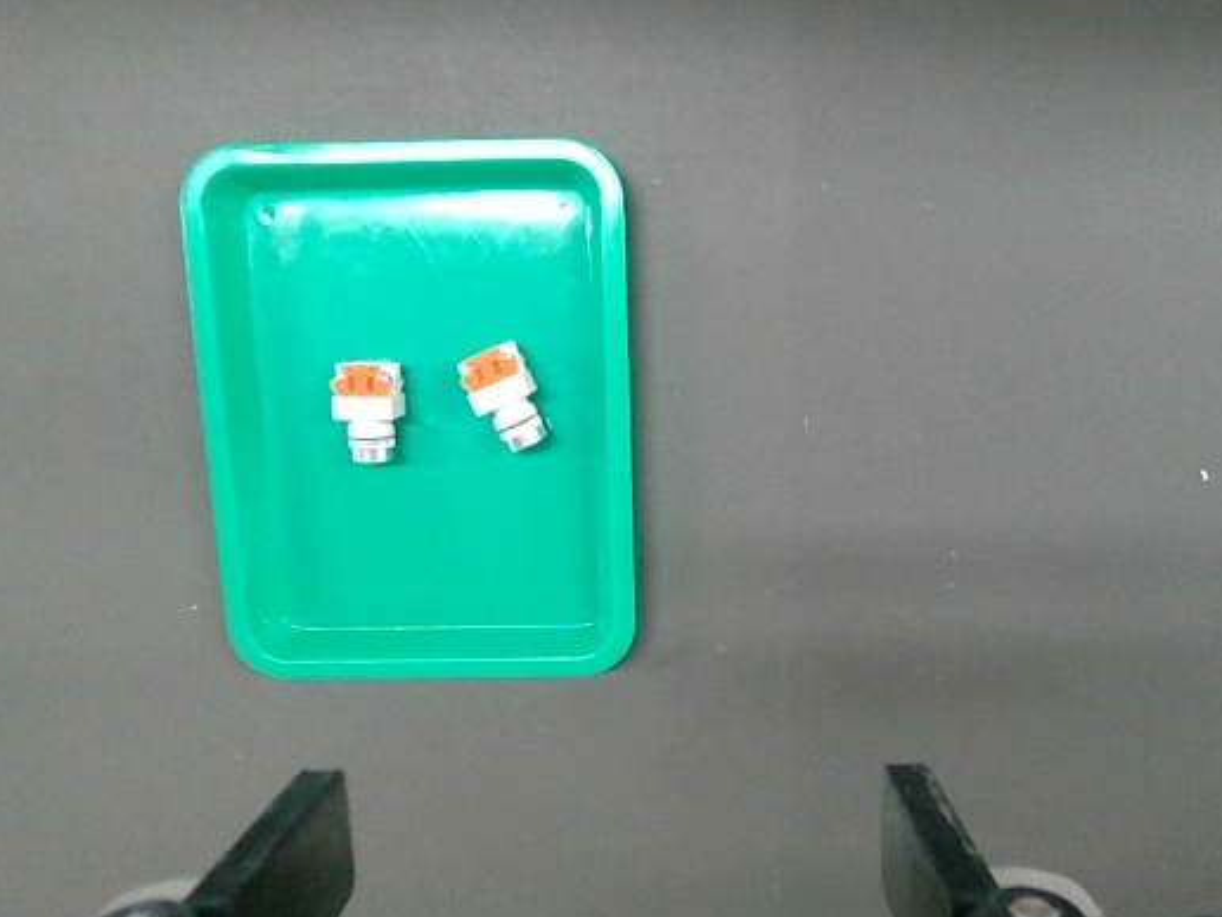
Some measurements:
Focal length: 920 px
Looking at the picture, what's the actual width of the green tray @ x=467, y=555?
about 26.3 cm
